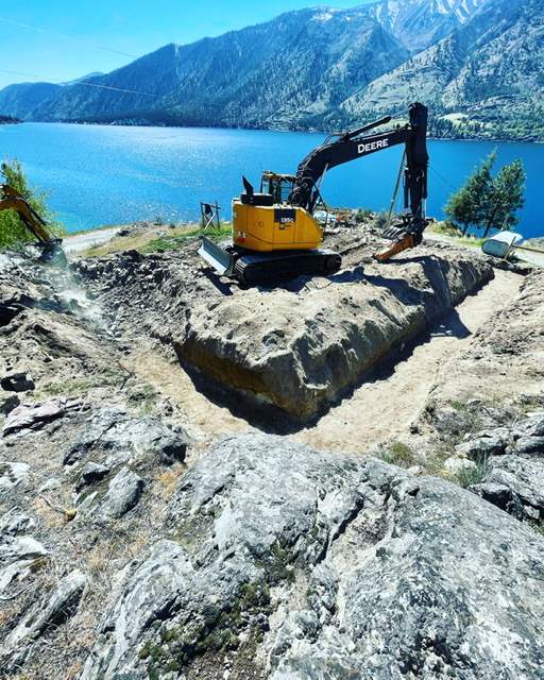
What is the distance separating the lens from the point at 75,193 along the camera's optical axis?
166 ft

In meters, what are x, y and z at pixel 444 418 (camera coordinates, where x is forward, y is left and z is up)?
(7.82, -3.69, -1.67)

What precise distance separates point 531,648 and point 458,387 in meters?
6.56

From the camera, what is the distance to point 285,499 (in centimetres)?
442

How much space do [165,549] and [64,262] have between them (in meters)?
16.5

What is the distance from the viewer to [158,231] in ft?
89.0

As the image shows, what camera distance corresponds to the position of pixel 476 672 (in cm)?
270

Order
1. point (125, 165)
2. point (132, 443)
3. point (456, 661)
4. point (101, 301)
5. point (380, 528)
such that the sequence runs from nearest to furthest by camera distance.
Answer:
1. point (456, 661)
2. point (380, 528)
3. point (132, 443)
4. point (101, 301)
5. point (125, 165)

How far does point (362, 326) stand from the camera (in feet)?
34.4

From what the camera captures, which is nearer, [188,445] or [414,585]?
[414,585]

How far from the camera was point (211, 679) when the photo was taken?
116 inches

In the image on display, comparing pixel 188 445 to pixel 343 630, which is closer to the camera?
pixel 343 630

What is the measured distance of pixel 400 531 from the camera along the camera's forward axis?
402cm

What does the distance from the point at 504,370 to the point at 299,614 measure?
8170 mm

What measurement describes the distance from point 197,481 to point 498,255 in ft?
65.1

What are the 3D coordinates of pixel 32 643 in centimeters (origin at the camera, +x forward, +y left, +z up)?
(348, 228, -288)

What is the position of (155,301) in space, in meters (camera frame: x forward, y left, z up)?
(13.79, 4.38, 1.46)

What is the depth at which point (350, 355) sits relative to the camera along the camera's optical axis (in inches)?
389

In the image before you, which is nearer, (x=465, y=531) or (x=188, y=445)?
(x=465, y=531)

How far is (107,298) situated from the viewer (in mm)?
15047

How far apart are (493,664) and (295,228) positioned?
12247mm

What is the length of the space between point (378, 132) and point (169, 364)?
12398 millimetres

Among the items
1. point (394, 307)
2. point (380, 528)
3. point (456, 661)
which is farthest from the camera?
point (394, 307)
